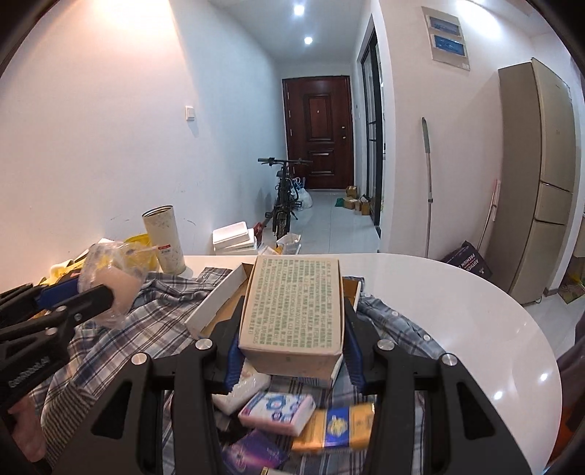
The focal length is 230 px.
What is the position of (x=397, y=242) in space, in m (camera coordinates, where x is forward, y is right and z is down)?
(1.487, 0.760, -0.012)

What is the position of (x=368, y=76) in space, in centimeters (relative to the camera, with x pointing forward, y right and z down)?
(210.0, 95.0, -207.7)

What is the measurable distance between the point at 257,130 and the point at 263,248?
140.5 cm

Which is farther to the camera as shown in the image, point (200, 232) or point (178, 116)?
point (200, 232)

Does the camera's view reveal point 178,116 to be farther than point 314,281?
Yes

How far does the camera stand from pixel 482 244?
132.4cm

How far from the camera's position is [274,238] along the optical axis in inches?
87.63

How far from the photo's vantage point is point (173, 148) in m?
1.05

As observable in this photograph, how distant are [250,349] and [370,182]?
3014 mm

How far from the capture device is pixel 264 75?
2.39 metres

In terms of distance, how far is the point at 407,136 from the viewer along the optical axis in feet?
3.85

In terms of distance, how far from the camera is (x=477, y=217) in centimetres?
127.1

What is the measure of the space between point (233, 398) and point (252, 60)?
2.89 m

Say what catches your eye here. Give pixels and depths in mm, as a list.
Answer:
- open cardboard tray (214, 305): 375 mm
- beige printed box (292, 303): 90 mm
- pink-blue pack (278, 407): 189 mm
- white round table (456, 311): 333 mm
- yellow-blue pack (334, 426): 169 mm
- tall paper tube (164, 239): 469 mm

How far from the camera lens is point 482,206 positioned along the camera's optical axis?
123.0 cm

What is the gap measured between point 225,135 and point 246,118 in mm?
568

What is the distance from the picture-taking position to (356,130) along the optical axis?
3274mm
